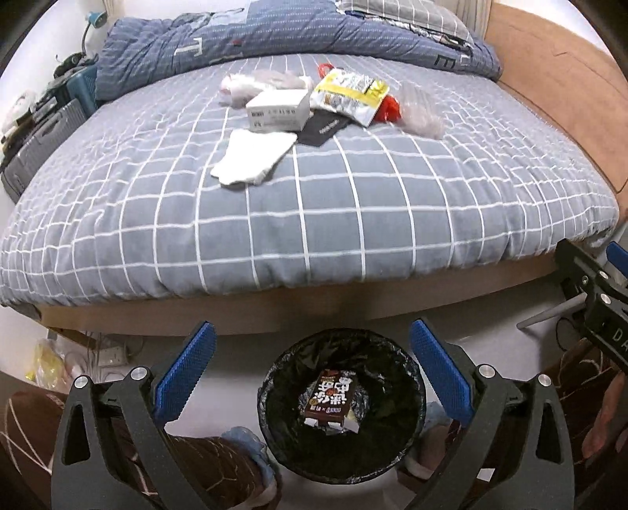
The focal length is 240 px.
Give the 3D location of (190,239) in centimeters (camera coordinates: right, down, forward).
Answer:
(-10.6, -1.6, 19.5)

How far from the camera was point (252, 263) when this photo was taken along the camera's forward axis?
20.2cm

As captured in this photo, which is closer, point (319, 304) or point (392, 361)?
point (319, 304)

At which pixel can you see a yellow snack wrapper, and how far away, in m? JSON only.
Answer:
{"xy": [349, 93], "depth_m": 0.276}

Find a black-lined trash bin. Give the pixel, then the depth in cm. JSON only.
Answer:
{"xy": [283, 443], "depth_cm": 31.7}

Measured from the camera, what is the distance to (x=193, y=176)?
0.22 metres

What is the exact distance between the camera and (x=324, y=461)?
1.052 feet

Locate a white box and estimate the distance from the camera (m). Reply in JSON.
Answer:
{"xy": [278, 110], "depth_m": 0.252}

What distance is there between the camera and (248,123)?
0.30m

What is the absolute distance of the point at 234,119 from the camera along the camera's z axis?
30.9 cm

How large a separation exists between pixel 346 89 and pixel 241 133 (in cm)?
16.0

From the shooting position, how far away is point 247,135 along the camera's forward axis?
252mm

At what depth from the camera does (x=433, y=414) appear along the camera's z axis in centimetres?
46.3

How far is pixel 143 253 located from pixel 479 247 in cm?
35.1

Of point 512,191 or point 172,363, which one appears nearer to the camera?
point 172,363

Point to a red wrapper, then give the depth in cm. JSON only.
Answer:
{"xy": [387, 110], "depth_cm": 28.9}

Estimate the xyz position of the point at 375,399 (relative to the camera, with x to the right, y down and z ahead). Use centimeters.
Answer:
(14.1, 31.2, 45.6)

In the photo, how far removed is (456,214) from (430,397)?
559 mm

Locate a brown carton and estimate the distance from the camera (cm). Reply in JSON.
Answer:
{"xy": [334, 399], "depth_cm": 45.6}

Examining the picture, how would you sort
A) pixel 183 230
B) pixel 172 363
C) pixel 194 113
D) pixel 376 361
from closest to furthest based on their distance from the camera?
pixel 172 363
pixel 183 230
pixel 194 113
pixel 376 361

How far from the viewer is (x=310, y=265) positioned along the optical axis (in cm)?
20.5

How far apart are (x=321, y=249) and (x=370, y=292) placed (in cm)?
13.2

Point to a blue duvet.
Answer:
[274, 35]
